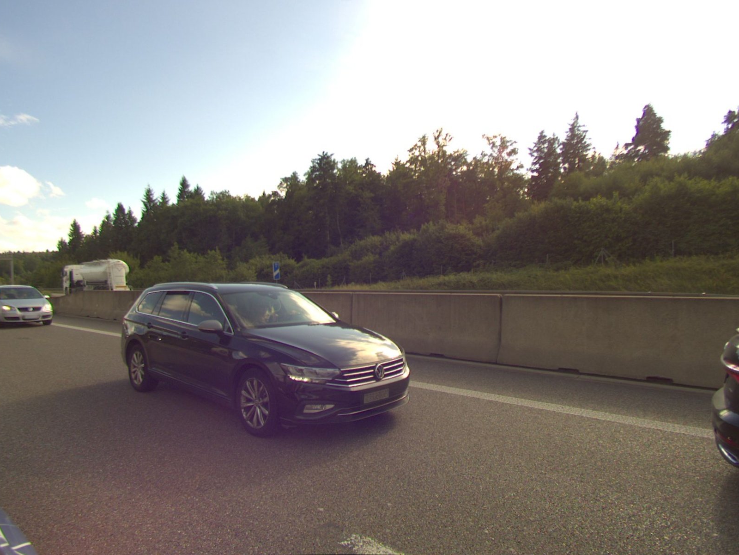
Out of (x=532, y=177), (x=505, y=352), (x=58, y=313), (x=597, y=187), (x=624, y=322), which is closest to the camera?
(x=624, y=322)

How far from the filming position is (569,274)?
2919 centimetres

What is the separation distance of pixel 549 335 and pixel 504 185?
219 feet

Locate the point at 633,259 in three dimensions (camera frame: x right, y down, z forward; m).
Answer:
(17.39, -1.17, 31.26)

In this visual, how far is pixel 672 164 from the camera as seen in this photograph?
163ft

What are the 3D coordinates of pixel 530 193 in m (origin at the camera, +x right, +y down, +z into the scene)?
(20.60, -10.56, 60.31)

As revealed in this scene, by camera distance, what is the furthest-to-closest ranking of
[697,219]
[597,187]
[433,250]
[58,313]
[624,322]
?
[597,187], [433,250], [697,219], [58,313], [624,322]

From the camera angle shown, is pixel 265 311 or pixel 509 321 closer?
pixel 265 311

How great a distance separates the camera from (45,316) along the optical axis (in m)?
16.3

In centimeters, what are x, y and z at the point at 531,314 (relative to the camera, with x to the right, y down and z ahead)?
(269, 59, 781)

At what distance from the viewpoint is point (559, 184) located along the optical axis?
182ft

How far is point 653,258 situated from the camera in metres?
30.6

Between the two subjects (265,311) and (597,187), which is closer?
(265,311)

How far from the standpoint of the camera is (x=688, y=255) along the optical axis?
1236 inches

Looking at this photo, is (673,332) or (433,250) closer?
(673,332)

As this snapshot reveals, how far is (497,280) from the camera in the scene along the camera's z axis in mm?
30821

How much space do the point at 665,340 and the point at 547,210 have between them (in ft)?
103

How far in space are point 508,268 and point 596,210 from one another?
280 inches

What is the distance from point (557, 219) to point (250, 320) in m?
33.2

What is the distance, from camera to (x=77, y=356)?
30.7 ft

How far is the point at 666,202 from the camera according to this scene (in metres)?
32.3

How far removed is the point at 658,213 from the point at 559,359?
102 ft

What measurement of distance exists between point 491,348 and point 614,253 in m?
29.6
